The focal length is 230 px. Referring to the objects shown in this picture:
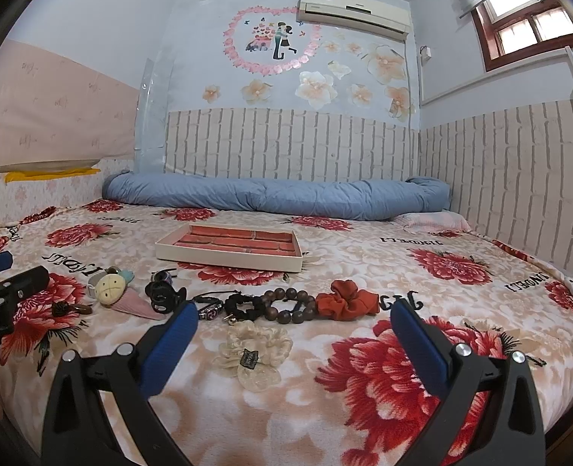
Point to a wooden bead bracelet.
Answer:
(288, 304)

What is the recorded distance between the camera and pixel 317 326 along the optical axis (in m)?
0.296

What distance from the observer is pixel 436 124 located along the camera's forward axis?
1.181 m

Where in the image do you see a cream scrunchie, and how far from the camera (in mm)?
[254,353], 209 mm

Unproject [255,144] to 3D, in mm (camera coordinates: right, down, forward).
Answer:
(-206, -583, 1447)

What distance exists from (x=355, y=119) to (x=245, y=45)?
0.969m

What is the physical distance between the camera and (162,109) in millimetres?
1353

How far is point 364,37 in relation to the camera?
1.219m

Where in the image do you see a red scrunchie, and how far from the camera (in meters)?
[347,299], 0.328 meters

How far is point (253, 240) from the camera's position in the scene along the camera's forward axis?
0.673 meters

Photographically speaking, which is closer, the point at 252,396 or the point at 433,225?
the point at 252,396

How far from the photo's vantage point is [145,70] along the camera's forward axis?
3.883 ft

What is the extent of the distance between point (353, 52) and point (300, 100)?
1.939ft

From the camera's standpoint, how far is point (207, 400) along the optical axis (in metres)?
0.155

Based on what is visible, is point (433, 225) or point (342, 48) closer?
point (433, 225)

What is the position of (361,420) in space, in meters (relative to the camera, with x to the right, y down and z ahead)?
(0.062, 0.159, 0.142)

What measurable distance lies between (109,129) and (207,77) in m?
0.764

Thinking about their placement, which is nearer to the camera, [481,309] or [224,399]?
[224,399]

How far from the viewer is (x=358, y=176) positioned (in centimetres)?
149.7

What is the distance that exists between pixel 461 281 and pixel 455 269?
0.091 metres
